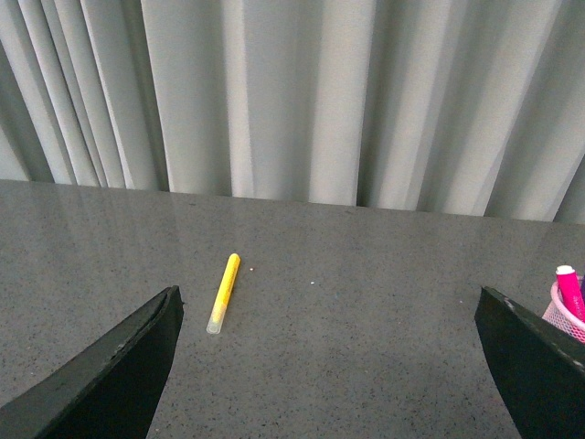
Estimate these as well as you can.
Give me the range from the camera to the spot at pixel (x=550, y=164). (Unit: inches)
23.9
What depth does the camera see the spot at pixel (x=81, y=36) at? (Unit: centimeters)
53.8
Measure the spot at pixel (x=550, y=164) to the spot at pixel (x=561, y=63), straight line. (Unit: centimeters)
15.6
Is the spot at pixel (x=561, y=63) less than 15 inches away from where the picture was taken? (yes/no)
no
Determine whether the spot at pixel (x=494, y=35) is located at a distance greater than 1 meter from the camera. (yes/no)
no
